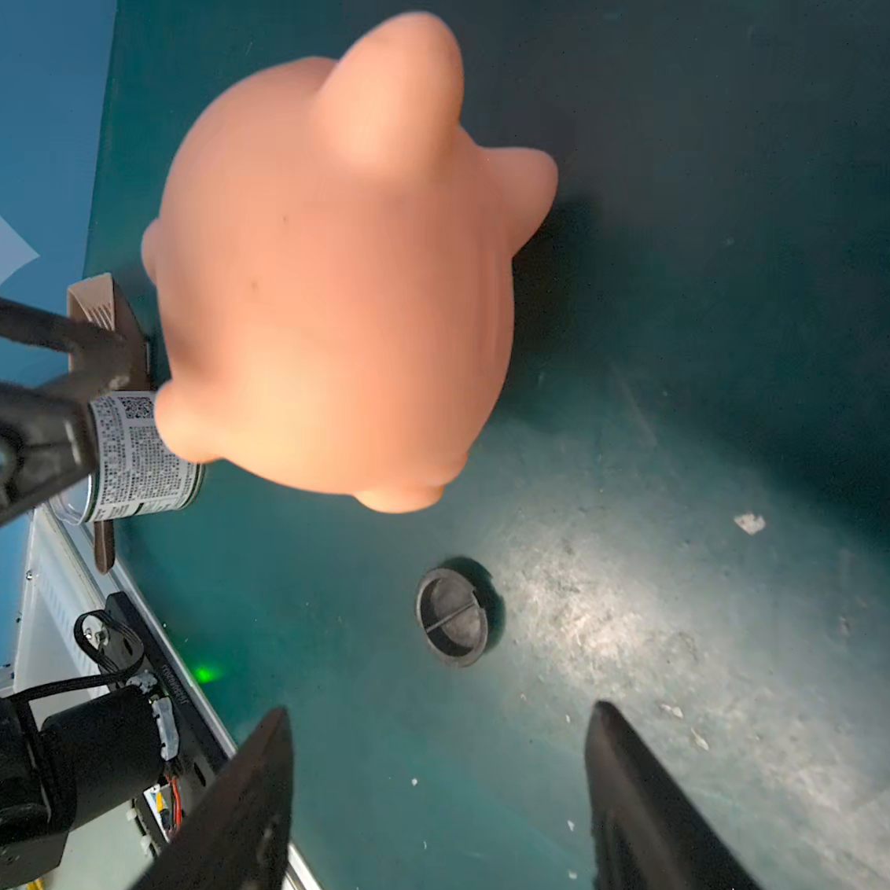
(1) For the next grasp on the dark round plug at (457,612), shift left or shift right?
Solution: right
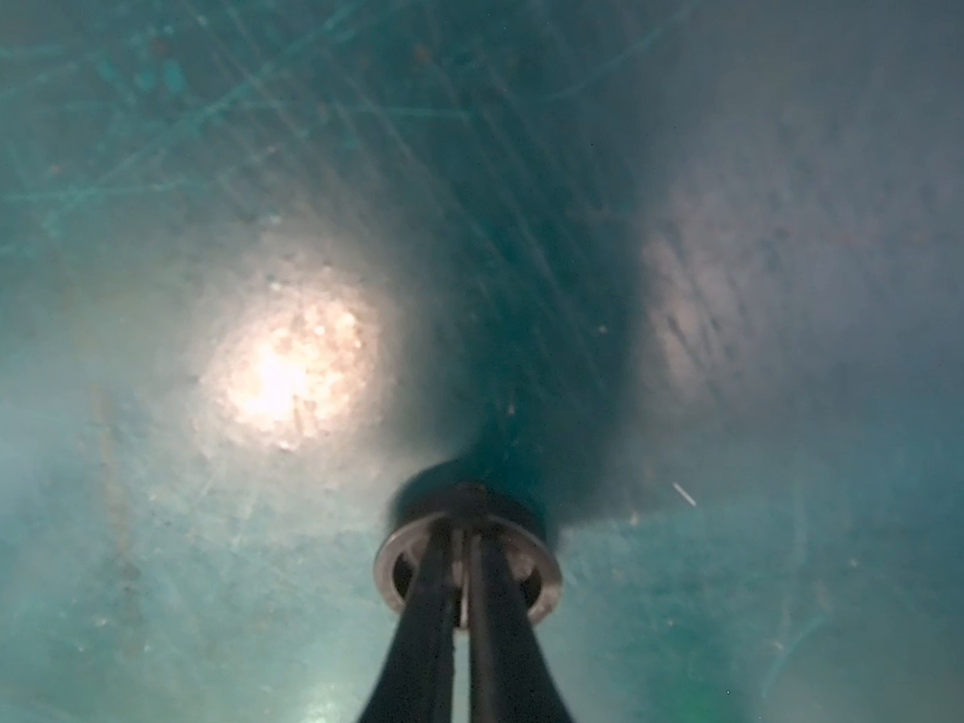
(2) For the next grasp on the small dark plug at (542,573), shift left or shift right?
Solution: right
